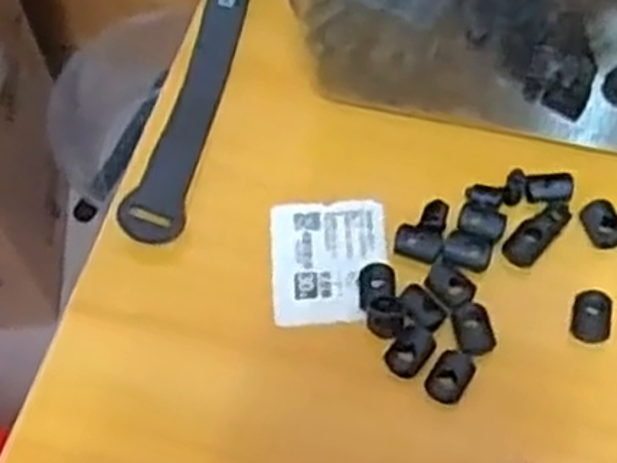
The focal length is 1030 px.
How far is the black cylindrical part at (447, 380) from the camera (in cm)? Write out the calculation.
Opposite edges: (465, 352), (436, 402)
True size ~ 2.3 cm
Apparent size = sqrt((465 - 436)**2 + (402 - 352)**2) = 58 px
Depth = focal length * true size / apparent size = 1030 * 2.3 / 58 = 40.8 cm
